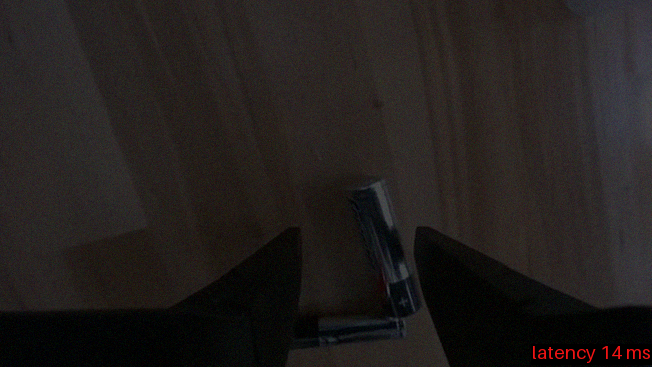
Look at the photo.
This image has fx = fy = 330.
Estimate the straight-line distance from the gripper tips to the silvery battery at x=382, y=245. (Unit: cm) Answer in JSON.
{"result_cm": 0.8}

